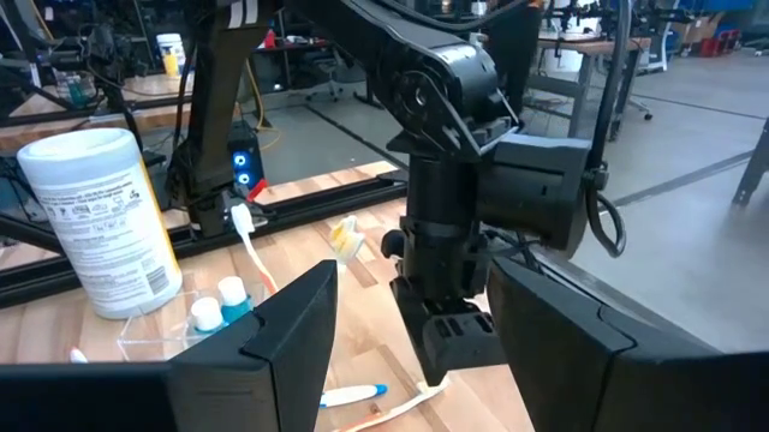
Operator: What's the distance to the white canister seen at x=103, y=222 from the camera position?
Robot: Somewhere near 42.0 cm.
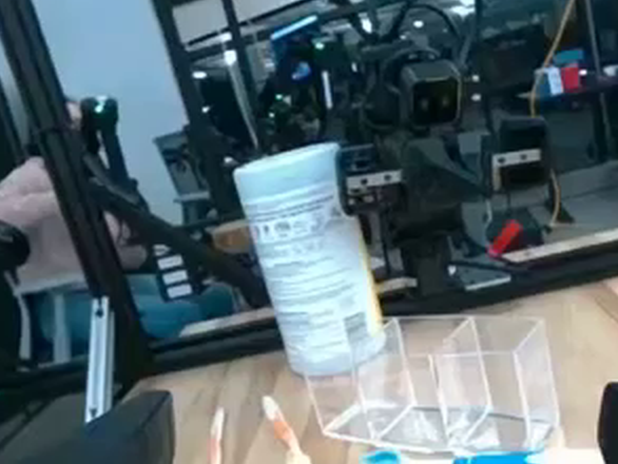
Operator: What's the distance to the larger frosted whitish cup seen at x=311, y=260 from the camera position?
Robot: Somewhere near 63.9 cm.
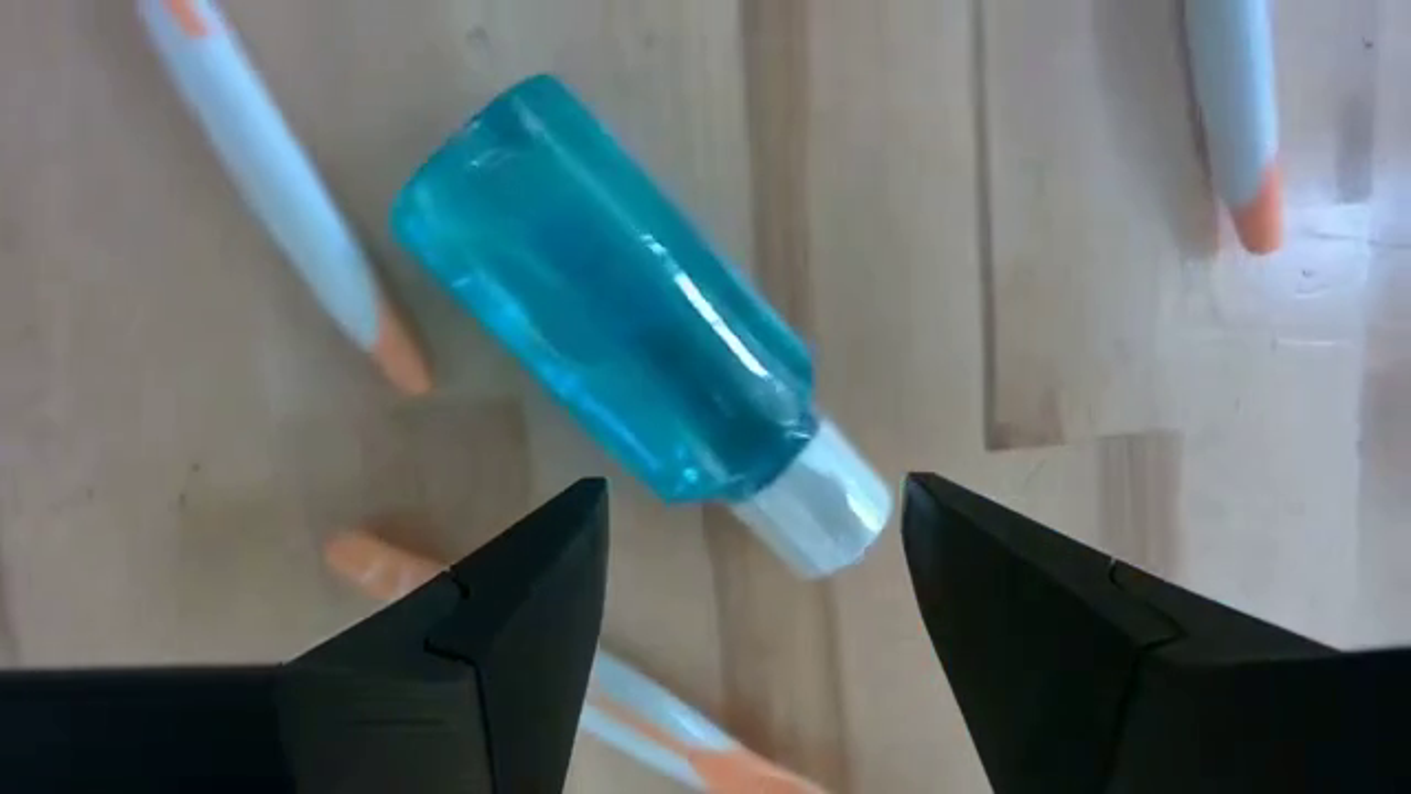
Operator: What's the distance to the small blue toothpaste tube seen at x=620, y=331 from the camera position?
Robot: Somewhere near 11.0 cm.
